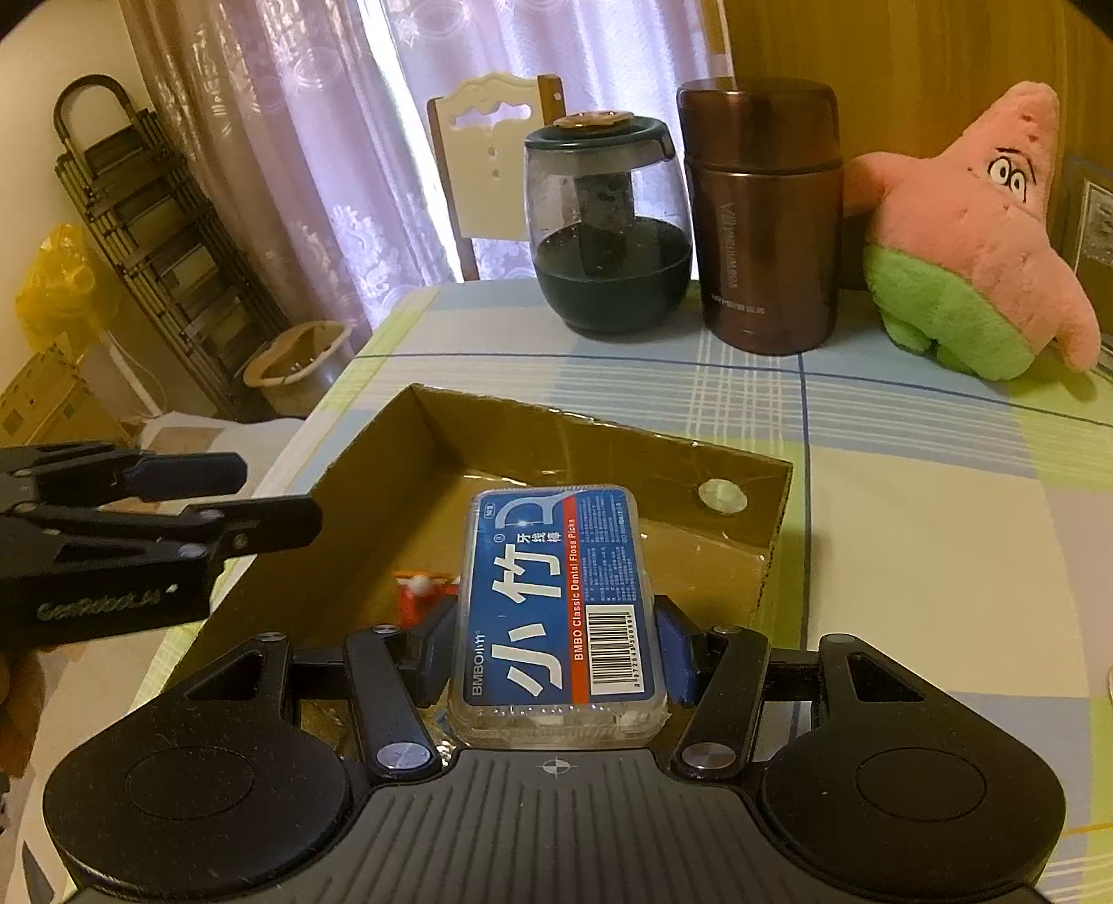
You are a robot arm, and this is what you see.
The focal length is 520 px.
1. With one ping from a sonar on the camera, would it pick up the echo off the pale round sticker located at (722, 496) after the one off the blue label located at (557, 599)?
yes
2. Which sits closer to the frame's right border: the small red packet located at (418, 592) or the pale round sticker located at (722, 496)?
the pale round sticker
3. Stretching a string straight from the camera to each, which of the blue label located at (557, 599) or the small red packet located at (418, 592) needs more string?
the small red packet
